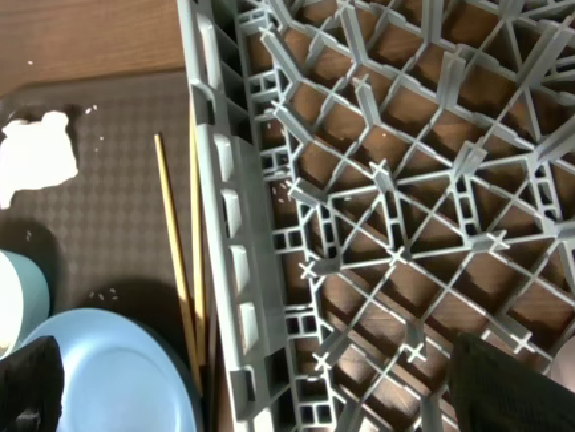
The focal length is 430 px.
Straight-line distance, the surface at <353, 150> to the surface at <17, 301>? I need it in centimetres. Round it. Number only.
33
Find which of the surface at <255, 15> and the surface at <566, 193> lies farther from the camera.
surface at <255, 15>
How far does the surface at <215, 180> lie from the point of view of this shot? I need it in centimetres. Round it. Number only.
28
